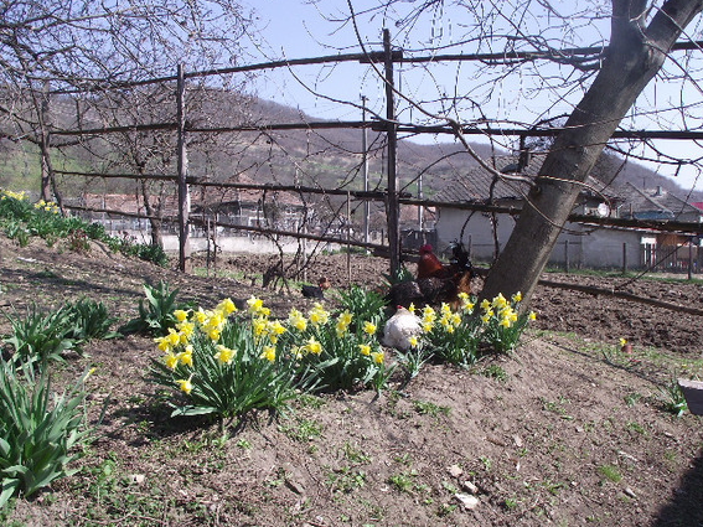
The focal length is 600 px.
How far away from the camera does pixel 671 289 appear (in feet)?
46.0

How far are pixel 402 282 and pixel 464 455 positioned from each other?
2573 mm

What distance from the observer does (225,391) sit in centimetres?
271

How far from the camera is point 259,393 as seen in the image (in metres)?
2.77

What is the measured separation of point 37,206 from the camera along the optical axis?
10303mm

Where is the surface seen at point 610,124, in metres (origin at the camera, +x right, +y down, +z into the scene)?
(1.86, -1.00, 4.32)

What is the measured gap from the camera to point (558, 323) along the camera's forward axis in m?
9.05

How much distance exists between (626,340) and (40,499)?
7.85 metres

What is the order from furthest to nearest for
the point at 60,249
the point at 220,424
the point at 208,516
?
the point at 60,249, the point at 220,424, the point at 208,516

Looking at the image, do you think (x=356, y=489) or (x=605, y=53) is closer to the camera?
(x=356, y=489)

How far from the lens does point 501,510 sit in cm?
281

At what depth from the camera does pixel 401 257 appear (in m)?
6.17

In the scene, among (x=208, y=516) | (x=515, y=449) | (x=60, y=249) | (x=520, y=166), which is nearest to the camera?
(x=208, y=516)

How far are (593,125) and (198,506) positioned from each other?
3606 mm

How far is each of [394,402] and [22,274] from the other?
13.9 ft

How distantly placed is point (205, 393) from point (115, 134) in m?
8.15

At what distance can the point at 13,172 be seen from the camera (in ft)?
87.9

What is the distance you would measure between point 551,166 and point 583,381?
162 centimetres

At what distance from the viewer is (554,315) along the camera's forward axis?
31.3 ft

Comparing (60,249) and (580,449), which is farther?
(60,249)

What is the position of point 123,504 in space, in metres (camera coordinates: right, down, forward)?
(-0.84, 0.88, 2.21)

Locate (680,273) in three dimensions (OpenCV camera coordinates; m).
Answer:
(11.92, 0.36, 21.70)

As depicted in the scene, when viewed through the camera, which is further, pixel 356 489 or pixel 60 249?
pixel 60 249
